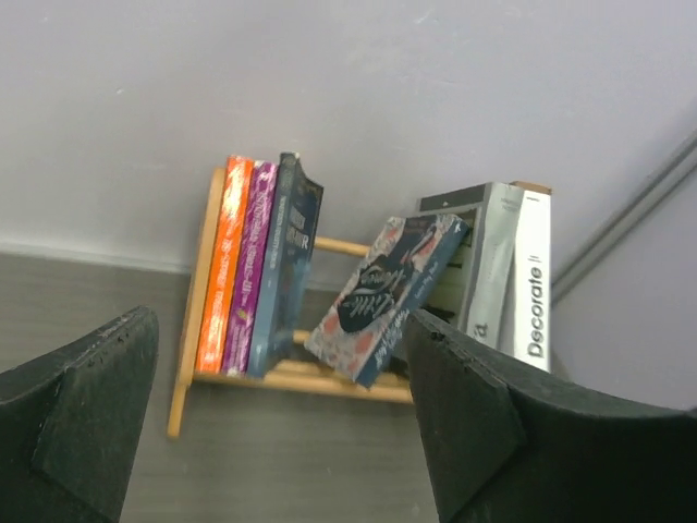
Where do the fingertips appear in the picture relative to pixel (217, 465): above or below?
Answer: Above
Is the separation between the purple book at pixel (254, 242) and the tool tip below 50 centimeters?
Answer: Yes
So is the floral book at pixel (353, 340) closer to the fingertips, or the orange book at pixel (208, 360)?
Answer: The orange book
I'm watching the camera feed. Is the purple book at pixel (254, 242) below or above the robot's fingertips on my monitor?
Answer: Above
